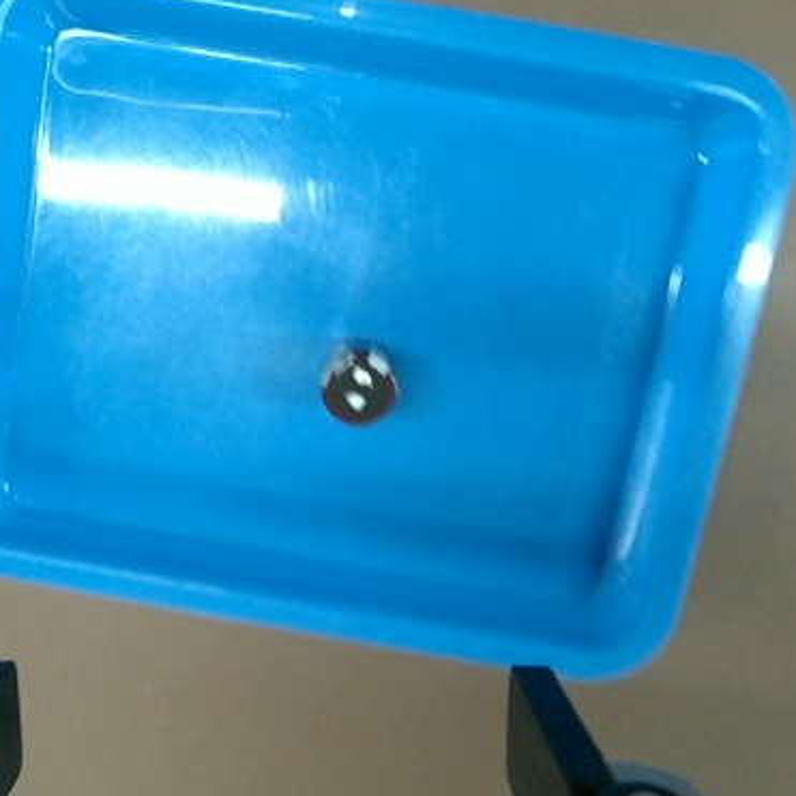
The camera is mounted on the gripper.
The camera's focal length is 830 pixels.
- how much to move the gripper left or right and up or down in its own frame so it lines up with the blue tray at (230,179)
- Shift 2.7 cm left and 13.9 cm up.
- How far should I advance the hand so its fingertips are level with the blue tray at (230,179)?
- About 21.1 cm along the axis.
